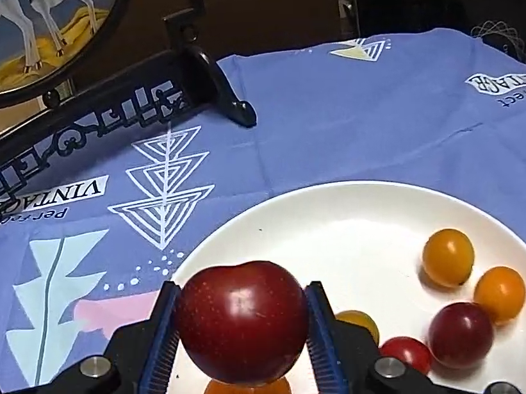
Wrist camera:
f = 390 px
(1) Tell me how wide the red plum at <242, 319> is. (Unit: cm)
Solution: 3 cm
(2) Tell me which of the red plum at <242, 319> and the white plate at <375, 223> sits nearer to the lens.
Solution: the red plum
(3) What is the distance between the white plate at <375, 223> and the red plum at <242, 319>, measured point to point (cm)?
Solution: 21 cm
